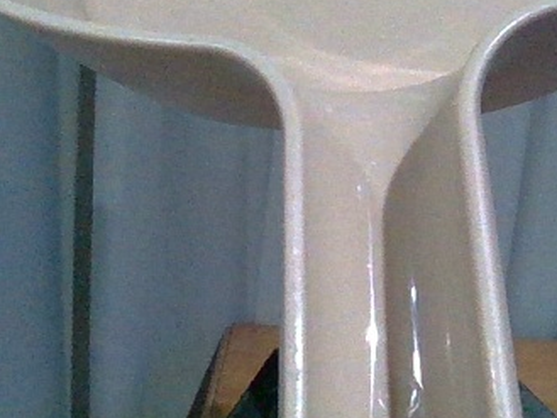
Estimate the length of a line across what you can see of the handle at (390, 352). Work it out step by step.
Actual size ≈ 2.6 cm
Endpoints: (283, 353), (510, 351)
Apparent size = √((510 - 283)² + (353 - 351)²) = 227 px
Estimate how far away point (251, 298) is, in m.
0.78
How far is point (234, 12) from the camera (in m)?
0.18
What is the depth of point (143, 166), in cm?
66.7
